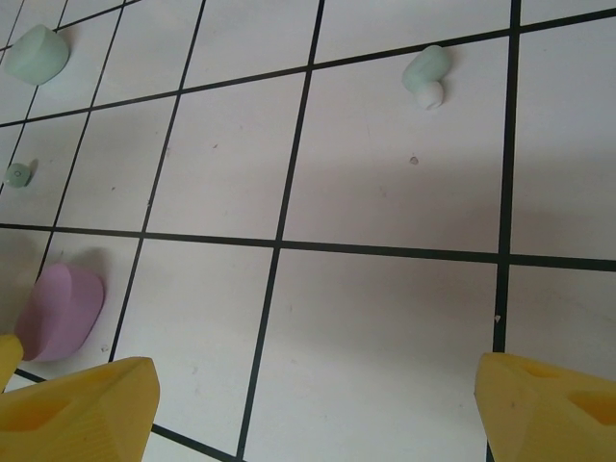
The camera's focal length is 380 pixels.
<question>If you use the mint earbud as a reference, is the mint case located at (38, 50) on the left or the right in the photo?</question>
<answer>Left.</answer>
<question>Seen from the camera, does the mint earbud have to move closer or farther to get over to the mint case located at (38, 50)?</question>
<answer>Farther.</answer>
